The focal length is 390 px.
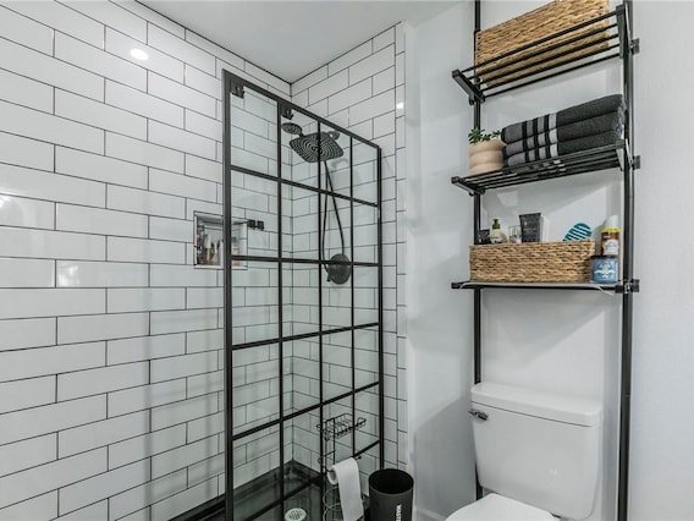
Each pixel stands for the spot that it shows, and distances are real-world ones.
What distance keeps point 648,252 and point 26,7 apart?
2188 mm

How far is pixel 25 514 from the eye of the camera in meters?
1.29

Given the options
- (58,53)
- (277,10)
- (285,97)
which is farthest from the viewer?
(285,97)

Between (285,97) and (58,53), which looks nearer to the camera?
(58,53)

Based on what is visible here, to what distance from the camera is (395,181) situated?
1.76 meters

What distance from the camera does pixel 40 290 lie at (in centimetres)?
133

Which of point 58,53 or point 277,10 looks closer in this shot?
point 58,53

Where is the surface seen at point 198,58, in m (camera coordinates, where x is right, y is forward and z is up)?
(-0.68, 1.79, 0.93)

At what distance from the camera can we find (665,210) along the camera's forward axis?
3.82ft

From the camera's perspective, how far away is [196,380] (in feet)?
5.72

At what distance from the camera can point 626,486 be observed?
1168mm

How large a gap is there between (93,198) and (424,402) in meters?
1.55

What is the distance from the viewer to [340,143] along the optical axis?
164 centimetres

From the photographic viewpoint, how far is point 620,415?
1.20 m

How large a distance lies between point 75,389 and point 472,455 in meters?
1.51

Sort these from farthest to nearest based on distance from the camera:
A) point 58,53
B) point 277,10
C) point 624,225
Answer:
point 277,10, point 58,53, point 624,225

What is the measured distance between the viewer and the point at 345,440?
1625 mm

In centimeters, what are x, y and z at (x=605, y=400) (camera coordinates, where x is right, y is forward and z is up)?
(86, 125, -46)

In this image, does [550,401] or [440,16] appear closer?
[550,401]

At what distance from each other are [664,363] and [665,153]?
653 millimetres

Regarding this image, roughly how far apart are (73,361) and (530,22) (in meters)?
1.96

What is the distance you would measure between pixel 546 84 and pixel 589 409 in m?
1.13

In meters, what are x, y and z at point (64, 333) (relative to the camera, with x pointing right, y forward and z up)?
(-0.98, 1.38, -0.25)
